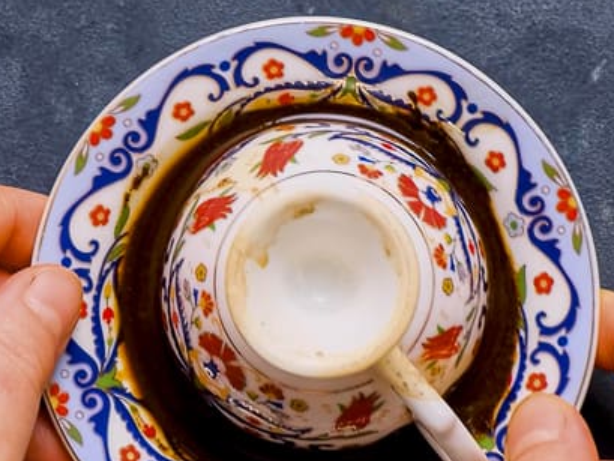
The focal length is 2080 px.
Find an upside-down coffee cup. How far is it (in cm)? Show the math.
Pixel: (325, 283)
Edge pixels: (310, 446), (335, 120)
Size in the image = sqrt((335 - 310)^2 + (446 - 120)^2) = 327 px
Physical size ≈ 6.3 cm
Distance from the camera = focal length * physical size / size in the image = 2080 * 6.3 / 327 = 40.1 cm
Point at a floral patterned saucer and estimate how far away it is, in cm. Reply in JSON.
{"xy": [120, 197], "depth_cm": 43.1}
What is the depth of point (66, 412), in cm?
42.6
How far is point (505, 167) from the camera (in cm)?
42.6
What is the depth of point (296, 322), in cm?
39.6
